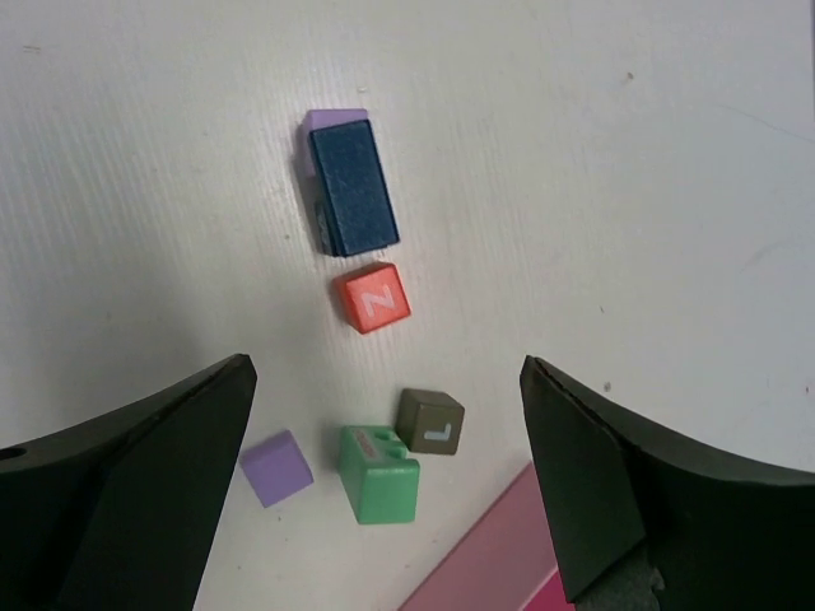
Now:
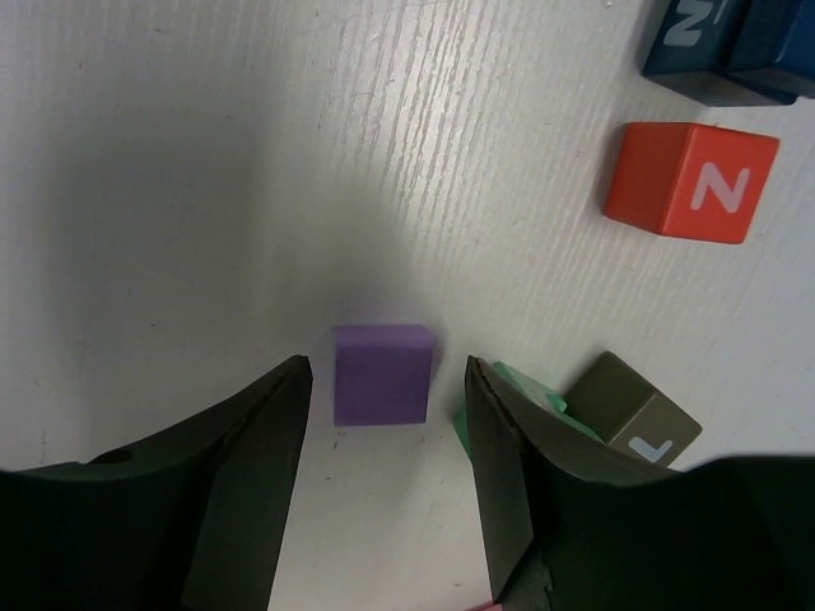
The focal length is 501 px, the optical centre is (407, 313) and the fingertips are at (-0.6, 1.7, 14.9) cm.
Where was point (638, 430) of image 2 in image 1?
[426, 426]
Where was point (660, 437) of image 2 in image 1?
[441, 424]
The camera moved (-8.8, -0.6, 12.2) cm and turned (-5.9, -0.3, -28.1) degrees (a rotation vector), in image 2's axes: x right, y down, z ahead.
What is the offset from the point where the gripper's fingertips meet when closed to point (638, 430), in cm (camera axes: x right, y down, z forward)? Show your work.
In image 1: (426, 426)
Lens distortion: small
Corrected for the turn = (426, 426) rotated by (5.9, 0.3, 28.1) degrees = (386, 371)
Disparity in x = 386 - 638 = -252 px
Pixels from centre = 386 - 407 = -21 px
Depth = (focal length * move right - pixels from centre * move ahead) / disparity = (501 * (-8.8) - (-21) * 12.2) / (-252) = (-4408.8 - (-256.2)) / (-252) = -4152.6 / (-252) = 16.5 cm
Right of the camera = (x - centre x) * depth / focal length = (638 - 407) * 16.5 / 501 = 7.6 cm
Down from the camera = (y - centre y) * depth / focal length = (430 - 313) * 16.5 / 501 = 3.9 cm
Offset = (right, down, depth) - fingertips = (7.6, 3.9, 16.5) - (-0.6, 1.7, 14.9) = (8.2, 2.2, 1.6) cm
Between the fingers? no
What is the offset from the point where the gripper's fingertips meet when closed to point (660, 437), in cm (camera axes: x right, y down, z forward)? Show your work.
In image 1: (441, 424)
Lens distortion: small
Corrected for the turn = (441, 424) rotated by (5.9, 0.3, 28.1) degrees = (400, 376)
Disparity in x = 400 - 660 = -260 px
Pixels from centre = 400 - 407 = -7 px
Depth = (focal length * move right - pixels from centre * move ahead) / disparity = (501 * (-8.8) - (-7) * 12.2) / (-260) = (-4408.8 - (-85.4)) / (-260) = -4323.4 / (-260) = 16.6 cm
Right of the camera = (x - centre x) * depth / focal length = (660 - 407) * 16.6 / 501 = 8.4 cm
Down from the camera = (y - centre y) * depth / focal length = (437 - 313) * 16.6 / 501 = 4.1 cm
Offset = (right, down, depth) - fingertips = (8.4, 4.1, 16.6) - (-0.6, 1.7, 14.9) = (9.0, 2.4, 1.7) cm
Between the fingers? no
